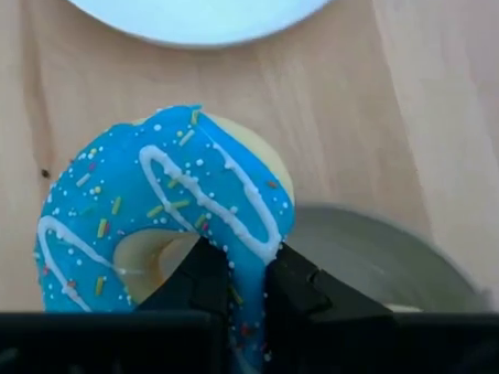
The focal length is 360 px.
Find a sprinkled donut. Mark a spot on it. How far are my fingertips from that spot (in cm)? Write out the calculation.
Where the fingertips would meet: pixel (236, 237), depth ≈ 10.9 cm
Sprinkled donut: pixel (166, 181), depth ≈ 8.3 cm
Ahead = object depth - fingertip depth = 8.3 - 10.9 = -2.6 cm
Right of the fingertips ≈ -1.9 cm
Down from the fingertips ≈ -1.7 cm
Total distance = sqrt(ahead^2 + right^2 + down^2) = sqrt((-2.6)^2 + (-1.9)^2 + (-1.7)^2) = 3.6 cm
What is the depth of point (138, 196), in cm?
8.5
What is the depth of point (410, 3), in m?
0.201
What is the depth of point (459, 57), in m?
0.198
